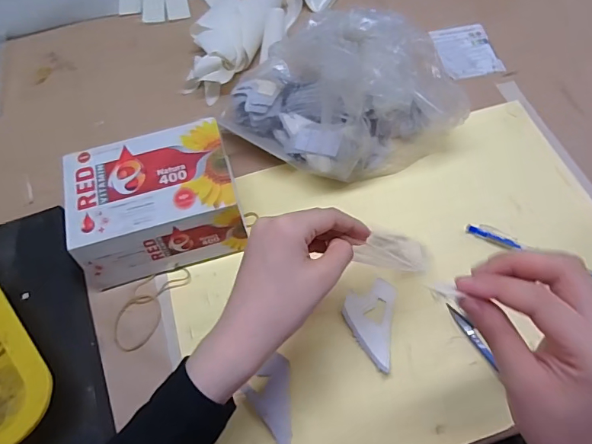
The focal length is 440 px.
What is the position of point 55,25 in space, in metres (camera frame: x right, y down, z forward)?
(-0.327, -0.267, 0.593)

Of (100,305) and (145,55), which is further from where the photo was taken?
(145,55)

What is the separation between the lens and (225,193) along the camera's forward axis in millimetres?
409

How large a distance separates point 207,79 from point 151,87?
0.278ft

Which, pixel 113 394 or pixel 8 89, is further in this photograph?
pixel 8 89

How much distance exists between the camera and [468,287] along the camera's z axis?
0.245 meters

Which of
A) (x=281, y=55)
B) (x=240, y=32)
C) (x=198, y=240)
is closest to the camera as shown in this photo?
(x=198, y=240)

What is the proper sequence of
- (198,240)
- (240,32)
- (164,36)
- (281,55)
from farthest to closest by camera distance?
(164,36) > (240,32) > (281,55) > (198,240)

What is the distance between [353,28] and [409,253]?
0.221 metres

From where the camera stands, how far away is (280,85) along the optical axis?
49.1 cm

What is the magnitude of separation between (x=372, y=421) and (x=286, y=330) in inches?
6.13

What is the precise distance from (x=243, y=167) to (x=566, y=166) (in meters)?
0.352

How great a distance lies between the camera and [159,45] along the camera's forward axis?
578mm

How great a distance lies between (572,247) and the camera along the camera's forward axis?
433mm

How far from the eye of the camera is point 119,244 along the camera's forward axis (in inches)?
15.89

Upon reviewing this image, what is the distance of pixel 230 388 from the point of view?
0.276m

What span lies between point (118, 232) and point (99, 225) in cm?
2.0

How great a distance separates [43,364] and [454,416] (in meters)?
0.337

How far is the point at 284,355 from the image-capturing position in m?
0.403

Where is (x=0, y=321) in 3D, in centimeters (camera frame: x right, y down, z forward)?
(-24.1, 8.1, 36.1)

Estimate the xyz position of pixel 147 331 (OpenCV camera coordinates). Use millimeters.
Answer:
(-141, 104, 420)

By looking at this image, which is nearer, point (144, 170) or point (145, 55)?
point (144, 170)

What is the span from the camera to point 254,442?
37.3 centimetres
